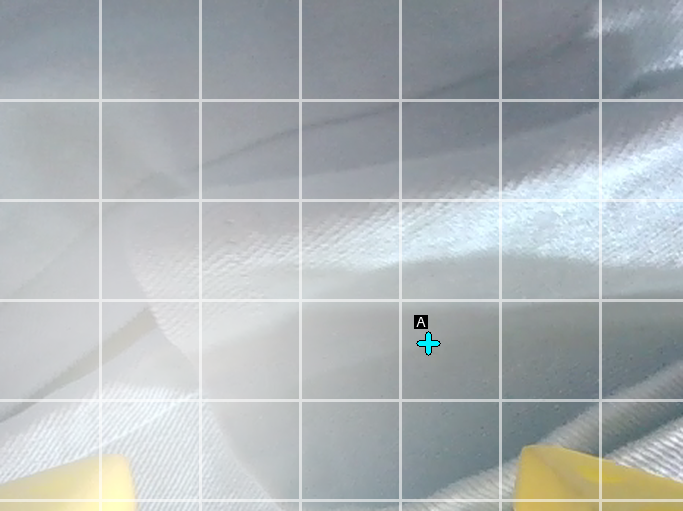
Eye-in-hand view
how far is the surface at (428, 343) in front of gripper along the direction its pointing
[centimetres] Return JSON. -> {"answer_cm": 4}
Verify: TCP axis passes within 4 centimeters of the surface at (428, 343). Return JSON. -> {"answer": true}
